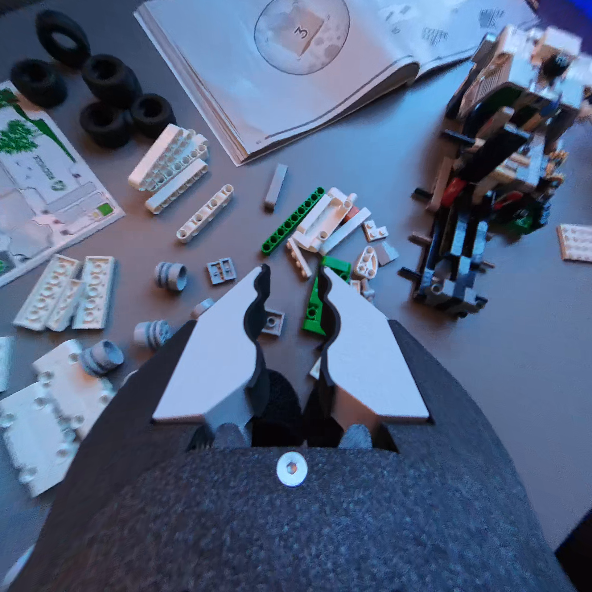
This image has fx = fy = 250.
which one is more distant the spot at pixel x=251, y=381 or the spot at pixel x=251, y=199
the spot at pixel x=251, y=199
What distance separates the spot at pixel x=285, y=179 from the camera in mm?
~203 mm
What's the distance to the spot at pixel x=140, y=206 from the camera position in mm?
~183 mm
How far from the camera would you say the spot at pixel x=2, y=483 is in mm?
~138 mm
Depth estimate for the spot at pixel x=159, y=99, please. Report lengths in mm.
~188 mm
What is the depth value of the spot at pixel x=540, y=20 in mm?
~282 mm
